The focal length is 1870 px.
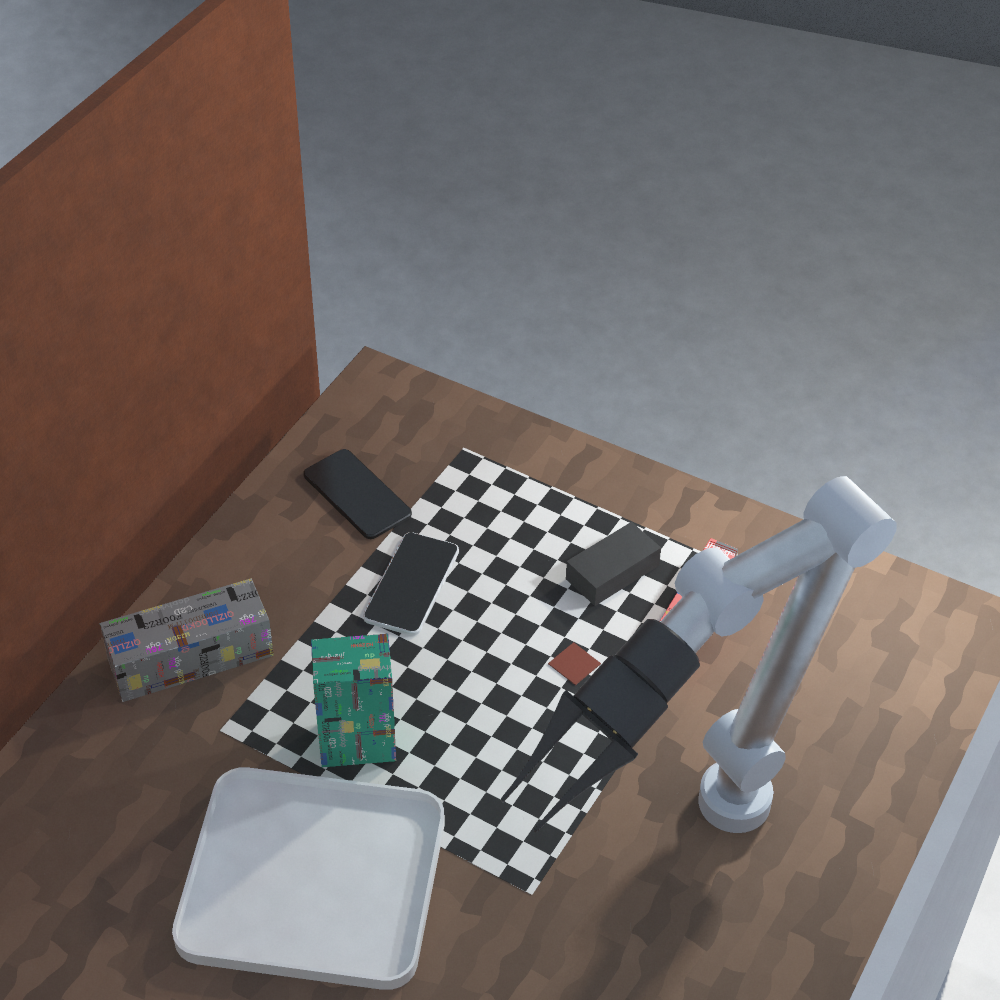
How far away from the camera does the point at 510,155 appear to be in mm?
4385

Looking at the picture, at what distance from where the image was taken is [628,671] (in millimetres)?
1892

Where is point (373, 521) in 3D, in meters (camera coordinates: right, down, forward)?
(-0.165, 0.028, 2.436)

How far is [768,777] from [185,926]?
0.66 meters

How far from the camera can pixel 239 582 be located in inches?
89.89

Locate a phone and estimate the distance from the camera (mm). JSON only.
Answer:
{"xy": [411, 584], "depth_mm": 2364}

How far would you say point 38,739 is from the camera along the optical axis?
2207 mm

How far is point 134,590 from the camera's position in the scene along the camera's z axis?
2.54 meters

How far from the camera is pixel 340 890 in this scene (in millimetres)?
2068

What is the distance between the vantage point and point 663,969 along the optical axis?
6.600ft

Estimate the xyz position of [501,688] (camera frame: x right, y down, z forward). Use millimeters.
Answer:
(2, 228, 2264)

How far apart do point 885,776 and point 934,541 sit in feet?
4.79

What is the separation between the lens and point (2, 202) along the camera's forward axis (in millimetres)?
1972

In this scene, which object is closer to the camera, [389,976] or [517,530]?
[389,976]

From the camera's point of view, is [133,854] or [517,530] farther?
[517,530]

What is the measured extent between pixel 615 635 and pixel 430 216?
2.09 m

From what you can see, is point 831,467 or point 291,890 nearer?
point 291,890

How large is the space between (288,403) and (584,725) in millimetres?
776
